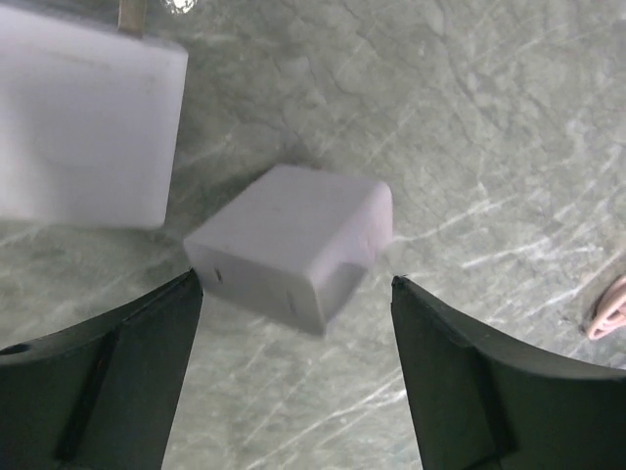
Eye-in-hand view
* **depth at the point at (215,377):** 8.7 in
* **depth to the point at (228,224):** 5.2 in
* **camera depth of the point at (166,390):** 4.5 in
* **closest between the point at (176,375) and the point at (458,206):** the point at (176,375)
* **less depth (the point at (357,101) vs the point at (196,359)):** the point at (357,101)
